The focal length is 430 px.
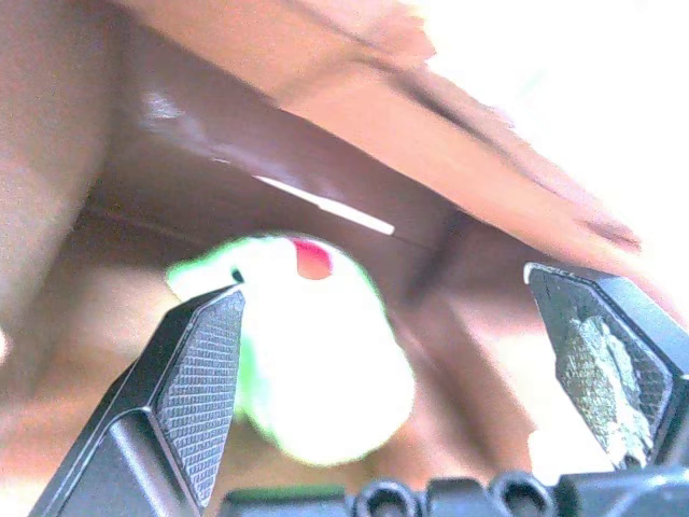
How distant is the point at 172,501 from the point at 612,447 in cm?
7.8

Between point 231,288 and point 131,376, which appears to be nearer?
point 131,376

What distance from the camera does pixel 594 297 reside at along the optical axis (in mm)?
80

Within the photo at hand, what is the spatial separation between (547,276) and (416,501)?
62mm

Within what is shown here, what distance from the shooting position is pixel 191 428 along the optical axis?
0.074 metres

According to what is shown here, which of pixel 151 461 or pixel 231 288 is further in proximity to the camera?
pixel 231 288

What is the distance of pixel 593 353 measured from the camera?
0.080 metres

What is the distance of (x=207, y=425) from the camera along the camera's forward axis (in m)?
0.081

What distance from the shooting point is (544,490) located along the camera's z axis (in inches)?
2.31

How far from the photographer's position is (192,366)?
77mm

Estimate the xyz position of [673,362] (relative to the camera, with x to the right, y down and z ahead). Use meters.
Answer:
(0.051, 0.016, 0.064)

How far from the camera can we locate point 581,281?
86mm

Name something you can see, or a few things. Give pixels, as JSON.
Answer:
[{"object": "green plush toy", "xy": [312, 357]}]

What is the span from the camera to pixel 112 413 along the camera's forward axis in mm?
64

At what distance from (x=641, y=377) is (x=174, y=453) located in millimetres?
77

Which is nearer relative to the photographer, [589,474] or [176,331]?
[589,474]

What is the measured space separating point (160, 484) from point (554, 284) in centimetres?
8.8

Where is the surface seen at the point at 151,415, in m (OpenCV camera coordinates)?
(-0.029, 0.024, 0.064)
